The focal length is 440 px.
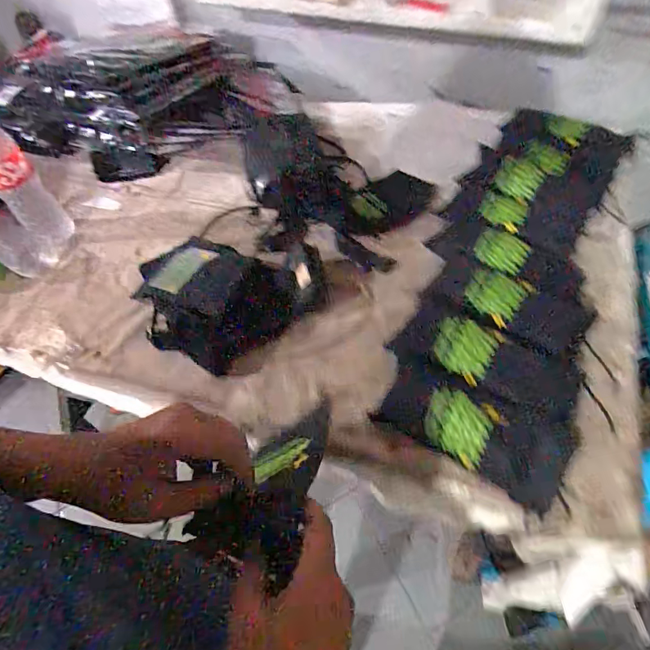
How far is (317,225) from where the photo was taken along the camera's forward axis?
0.724 meters

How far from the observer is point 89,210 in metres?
0.809

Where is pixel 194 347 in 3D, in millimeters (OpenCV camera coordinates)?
(-170, 28, 595)

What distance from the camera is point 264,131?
84.4 centimetres

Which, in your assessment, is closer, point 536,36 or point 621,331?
point 621,331

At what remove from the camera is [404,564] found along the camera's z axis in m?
1.254

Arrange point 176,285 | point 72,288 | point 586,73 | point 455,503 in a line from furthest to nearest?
point 586,73, point 72,288, point 176,285, point 455,503

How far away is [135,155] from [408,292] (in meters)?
0.586

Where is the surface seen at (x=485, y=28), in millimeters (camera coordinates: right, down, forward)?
(287, -526, 744)

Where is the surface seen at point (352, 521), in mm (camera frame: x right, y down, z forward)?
(84, 569, 1312)

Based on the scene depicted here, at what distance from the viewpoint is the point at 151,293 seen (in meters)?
0.636

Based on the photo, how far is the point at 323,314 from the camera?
1.975ft

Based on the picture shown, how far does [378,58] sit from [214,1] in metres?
0.329

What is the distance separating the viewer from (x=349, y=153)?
0.878 m

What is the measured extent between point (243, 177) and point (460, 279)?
0.462m

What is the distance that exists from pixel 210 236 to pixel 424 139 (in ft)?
1.482

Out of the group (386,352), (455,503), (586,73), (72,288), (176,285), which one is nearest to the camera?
(455,503)

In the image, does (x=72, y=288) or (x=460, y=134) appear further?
(x=460, y=134)

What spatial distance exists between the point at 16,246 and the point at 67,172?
0.865ft

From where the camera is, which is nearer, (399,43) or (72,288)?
(72,288)

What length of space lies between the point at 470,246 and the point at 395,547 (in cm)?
100.0

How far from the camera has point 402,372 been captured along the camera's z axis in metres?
0.521

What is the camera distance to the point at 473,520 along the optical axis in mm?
491
